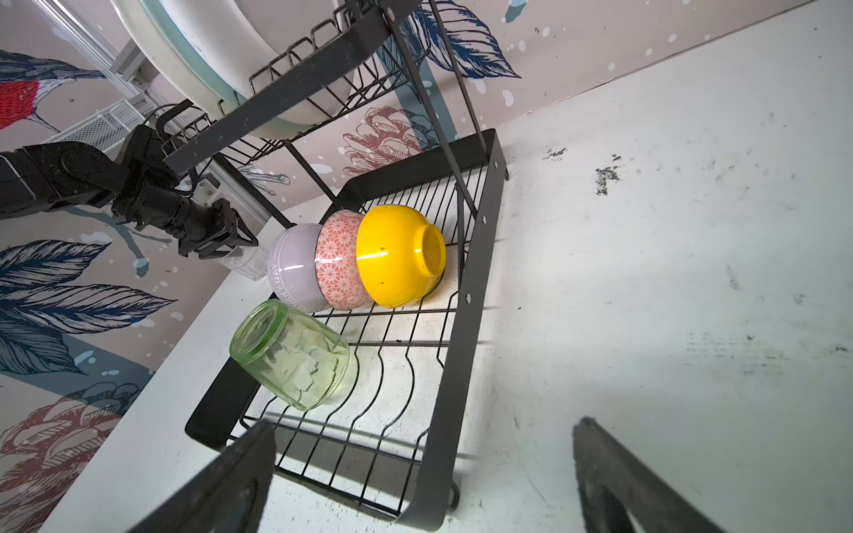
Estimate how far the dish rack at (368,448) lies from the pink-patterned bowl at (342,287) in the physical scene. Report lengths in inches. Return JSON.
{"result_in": 5.8}
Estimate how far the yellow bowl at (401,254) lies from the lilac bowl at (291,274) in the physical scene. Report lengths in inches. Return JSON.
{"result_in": 6.0}
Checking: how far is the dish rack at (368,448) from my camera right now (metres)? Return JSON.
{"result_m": 0.272}
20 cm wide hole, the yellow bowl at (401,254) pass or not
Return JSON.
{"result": true}
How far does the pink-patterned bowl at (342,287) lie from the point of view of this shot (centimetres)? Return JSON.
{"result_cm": 32.3}
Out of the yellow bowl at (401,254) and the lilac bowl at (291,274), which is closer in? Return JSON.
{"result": "yellow bowl"}
